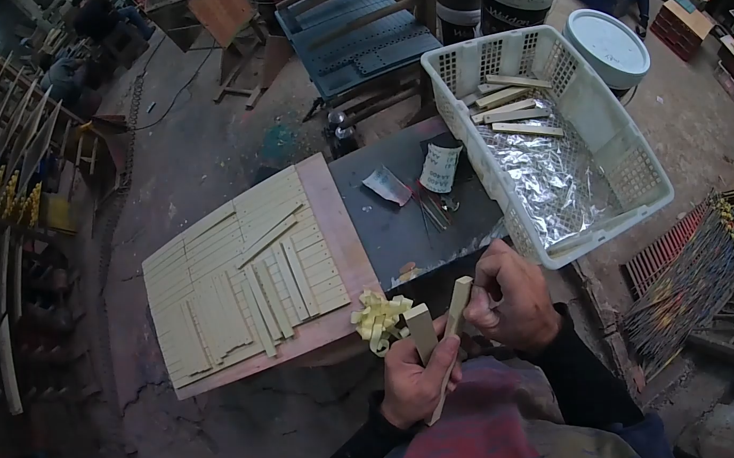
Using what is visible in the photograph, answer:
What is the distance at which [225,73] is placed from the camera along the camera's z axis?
2.24m

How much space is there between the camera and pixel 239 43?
2197 mm

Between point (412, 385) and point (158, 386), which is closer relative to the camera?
point (412, 385)

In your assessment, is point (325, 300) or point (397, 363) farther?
point (325, 300)

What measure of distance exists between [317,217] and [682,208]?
196.0 centimetres

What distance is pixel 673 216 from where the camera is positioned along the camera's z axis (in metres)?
1.20

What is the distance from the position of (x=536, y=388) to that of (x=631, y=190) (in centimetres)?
48.3

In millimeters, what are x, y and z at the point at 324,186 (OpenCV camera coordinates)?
(-96, -96, 734)

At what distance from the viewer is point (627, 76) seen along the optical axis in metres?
0.72

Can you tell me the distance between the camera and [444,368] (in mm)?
268

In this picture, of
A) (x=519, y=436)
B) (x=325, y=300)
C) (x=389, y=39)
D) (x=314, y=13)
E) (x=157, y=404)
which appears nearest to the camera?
(x=519, y=436)

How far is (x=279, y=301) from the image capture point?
0.67 metres

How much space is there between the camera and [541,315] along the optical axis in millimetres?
247

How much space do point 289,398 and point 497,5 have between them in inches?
79.62

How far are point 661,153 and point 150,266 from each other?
8.331 feet

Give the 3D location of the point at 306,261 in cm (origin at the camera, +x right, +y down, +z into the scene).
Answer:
(-12.8, 6.8, 68.2)

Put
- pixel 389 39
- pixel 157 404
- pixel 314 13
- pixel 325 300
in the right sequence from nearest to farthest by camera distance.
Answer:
pixel 325 300 < pixel 389 39 < pixel 314 13 < pixel 157 404

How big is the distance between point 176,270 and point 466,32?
1748 mm

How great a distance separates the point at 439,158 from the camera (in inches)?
27.10

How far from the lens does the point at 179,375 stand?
26.60 inches

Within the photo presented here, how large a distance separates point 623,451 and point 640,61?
1.17 m

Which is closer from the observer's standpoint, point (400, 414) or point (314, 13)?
point (400, 414)

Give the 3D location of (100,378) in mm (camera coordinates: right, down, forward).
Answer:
(-2370, 1230, 1920)
